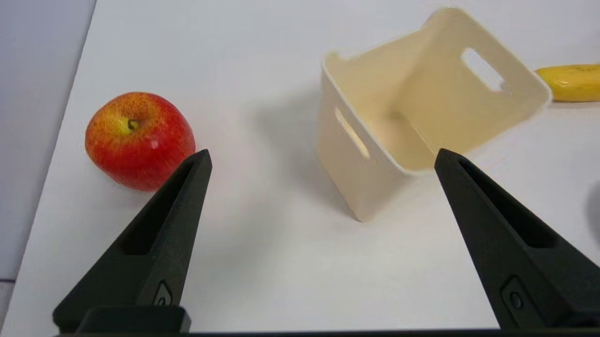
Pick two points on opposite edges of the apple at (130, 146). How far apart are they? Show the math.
Actual size ≈ 7.3 cm
Edges: (105, 172), (173, 104)
Size in pixels = √((173 − 105)² + (172 − 104)²) = 96 px
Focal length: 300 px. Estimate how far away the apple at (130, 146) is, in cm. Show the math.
Depth = focal length × actual size ÷ size in pixels = 300 × 7.3 ÷ 96 = 22.8 cm
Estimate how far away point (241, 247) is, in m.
0.26
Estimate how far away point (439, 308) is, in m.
0.24
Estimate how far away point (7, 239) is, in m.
0.25
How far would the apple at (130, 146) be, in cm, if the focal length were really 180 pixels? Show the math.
Depth = focal length × actual size ÷ size in pixels = 180 × 7.3 ÷ 96 = 13.7 cm
